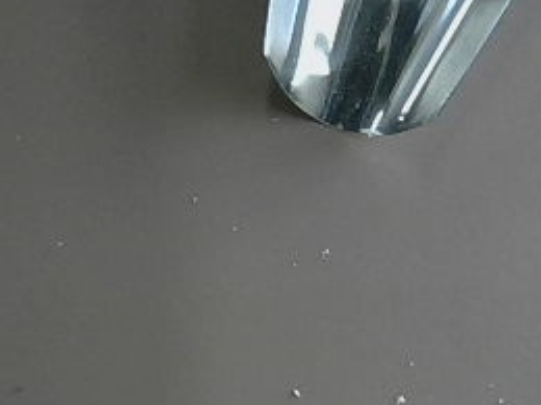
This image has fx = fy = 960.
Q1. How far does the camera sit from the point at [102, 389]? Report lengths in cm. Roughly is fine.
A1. About 36 cm.

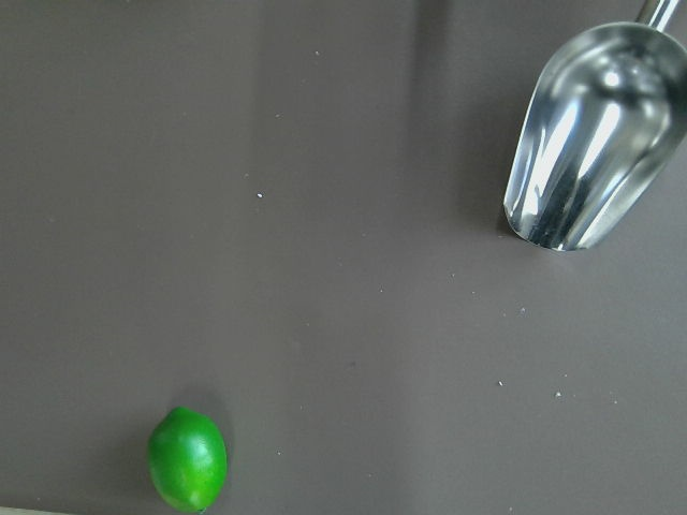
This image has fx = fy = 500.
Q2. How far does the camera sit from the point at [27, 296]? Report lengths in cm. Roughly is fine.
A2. About 41 cm.

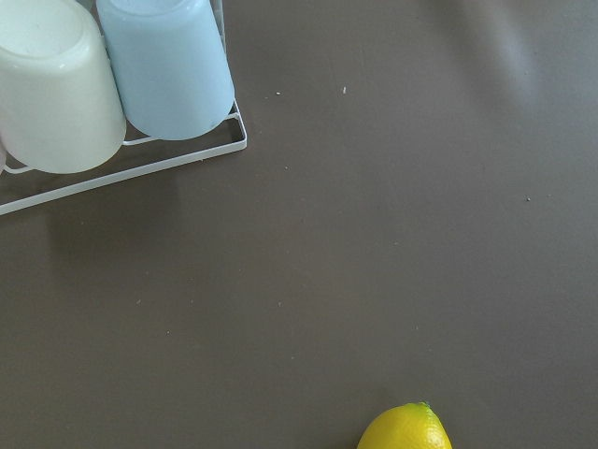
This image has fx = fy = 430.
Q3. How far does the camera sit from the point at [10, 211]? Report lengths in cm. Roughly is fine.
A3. About 35 cm.

